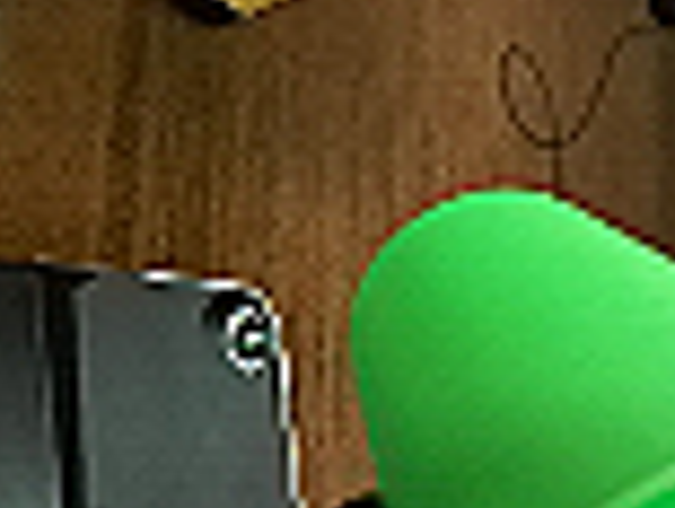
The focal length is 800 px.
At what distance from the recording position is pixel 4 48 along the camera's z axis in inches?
34.60

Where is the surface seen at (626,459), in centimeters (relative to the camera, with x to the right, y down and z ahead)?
(3.7, 2.6, 10.9)

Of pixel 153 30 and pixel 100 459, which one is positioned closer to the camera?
pixel 100 459

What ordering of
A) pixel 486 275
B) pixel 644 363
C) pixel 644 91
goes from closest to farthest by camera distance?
pixel 644 363 → pixel 486 275 → pixel 644 91

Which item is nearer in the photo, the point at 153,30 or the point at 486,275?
the point at 486,275

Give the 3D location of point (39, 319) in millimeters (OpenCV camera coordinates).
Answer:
(-235, 52, 613)

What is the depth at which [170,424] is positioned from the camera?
66.8cm

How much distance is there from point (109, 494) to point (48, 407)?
3.30 inches

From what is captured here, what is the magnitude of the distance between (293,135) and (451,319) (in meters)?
1.119

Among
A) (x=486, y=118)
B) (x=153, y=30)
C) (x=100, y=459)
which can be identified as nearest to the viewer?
(x=100, y=459)

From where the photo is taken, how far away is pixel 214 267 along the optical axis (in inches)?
43.65

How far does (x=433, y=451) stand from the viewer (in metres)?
0.143

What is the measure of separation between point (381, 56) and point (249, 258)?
518mm

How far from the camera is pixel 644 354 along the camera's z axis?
0.127 m

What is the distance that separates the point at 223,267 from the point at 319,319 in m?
0.212

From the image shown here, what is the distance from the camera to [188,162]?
108.5 centimetres

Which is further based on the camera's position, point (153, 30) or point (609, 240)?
point (153, 30)

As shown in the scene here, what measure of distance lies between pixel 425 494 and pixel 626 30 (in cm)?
254.5

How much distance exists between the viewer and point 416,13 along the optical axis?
1559mm

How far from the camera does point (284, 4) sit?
126.6 cm

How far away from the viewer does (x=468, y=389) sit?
5.60 inches

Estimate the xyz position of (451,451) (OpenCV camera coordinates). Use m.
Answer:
(0.018, 0.032, 0.137)

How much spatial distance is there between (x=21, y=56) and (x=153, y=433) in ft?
1.645
